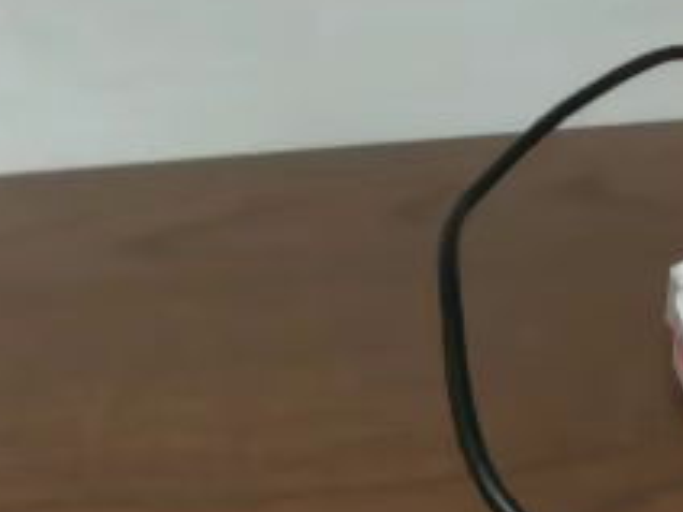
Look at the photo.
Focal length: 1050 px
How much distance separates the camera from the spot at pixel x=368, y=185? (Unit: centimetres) 58.1 cm
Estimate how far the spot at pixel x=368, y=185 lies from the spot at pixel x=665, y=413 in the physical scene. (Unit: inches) 9.8 in
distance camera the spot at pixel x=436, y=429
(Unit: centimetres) 38.8 cm
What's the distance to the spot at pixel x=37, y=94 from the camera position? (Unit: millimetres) 622 mm
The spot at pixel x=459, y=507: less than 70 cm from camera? yes
